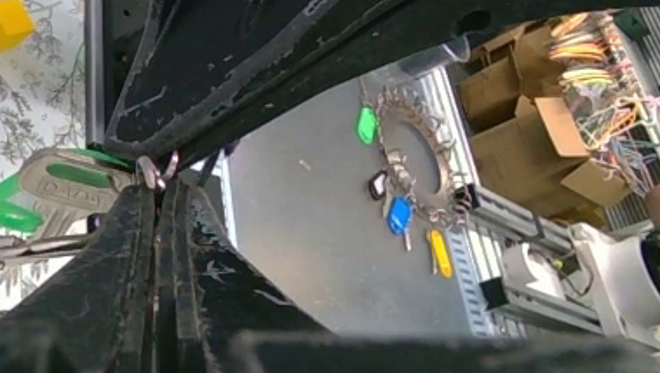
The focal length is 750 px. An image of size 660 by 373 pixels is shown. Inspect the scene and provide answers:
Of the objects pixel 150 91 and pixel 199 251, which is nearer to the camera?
pixel 199 251

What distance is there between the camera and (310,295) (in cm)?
61.3

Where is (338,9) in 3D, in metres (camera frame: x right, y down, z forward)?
(0.001, -0.035, 0.147)

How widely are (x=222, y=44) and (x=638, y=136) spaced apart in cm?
374.1

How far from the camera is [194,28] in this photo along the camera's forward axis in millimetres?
157

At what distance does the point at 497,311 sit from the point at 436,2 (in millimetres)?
746

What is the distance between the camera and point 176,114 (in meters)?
0.149

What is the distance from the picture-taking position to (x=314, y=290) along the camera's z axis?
2.038 feet

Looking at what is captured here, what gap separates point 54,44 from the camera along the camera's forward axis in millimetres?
491

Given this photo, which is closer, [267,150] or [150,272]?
[150,272]

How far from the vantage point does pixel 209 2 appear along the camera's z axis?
160 millimetres

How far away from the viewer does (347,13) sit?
0.149 metres

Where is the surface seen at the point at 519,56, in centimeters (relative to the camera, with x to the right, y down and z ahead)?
(83.4, -59.2, 355.5)

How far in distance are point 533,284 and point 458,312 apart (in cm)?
17.9

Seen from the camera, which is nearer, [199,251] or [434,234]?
[199,251]

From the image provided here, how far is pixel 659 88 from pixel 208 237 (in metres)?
4.249

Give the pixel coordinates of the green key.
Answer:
(28, 194)

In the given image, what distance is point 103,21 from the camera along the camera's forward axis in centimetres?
53.0
